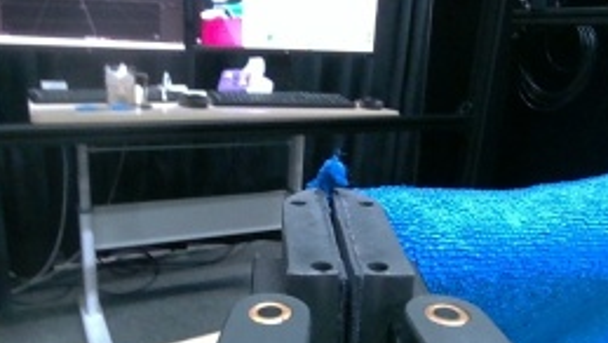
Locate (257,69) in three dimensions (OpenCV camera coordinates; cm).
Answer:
(-14.9, -31.5, 160.8)

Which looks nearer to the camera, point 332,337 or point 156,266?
point 332,337

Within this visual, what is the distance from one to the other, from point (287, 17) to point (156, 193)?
0.870m

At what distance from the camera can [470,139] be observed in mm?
1513

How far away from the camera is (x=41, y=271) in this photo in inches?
71.04

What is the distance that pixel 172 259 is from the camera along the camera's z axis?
2110 mm

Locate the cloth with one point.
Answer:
(581, 264)

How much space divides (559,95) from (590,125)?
0.114m

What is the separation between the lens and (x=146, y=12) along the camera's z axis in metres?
1.538

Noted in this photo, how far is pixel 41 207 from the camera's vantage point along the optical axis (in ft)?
5.934

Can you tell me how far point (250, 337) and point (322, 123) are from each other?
1.200m

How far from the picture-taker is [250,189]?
2284mm

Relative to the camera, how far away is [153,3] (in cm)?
154.6

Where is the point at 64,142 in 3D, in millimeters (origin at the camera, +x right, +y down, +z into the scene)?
(-469, -57, 977)

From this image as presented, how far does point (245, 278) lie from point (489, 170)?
1.015 metres

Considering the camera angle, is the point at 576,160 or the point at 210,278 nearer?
the point at 576,160

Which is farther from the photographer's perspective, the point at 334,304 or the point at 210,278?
the point at 210,278

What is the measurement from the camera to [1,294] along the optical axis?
4.475 feet
